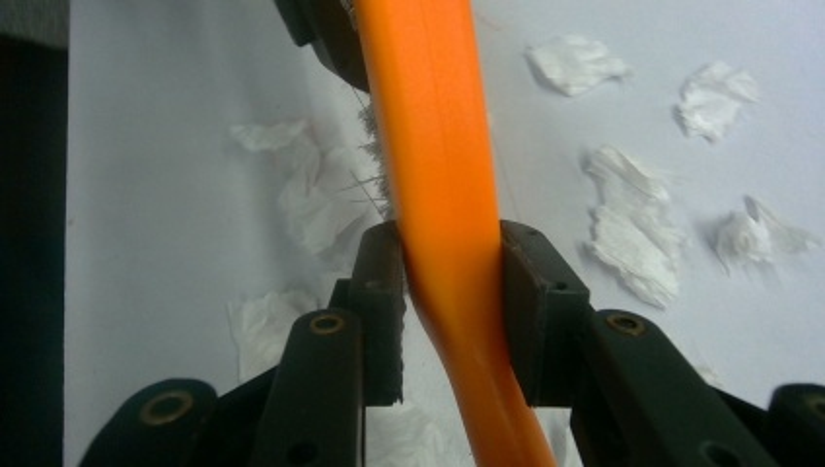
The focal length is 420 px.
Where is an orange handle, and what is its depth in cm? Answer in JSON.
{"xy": [413, 32], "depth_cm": 7.9}
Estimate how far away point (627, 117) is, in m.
0.243
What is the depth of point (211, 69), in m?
0.211
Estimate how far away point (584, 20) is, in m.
0.263
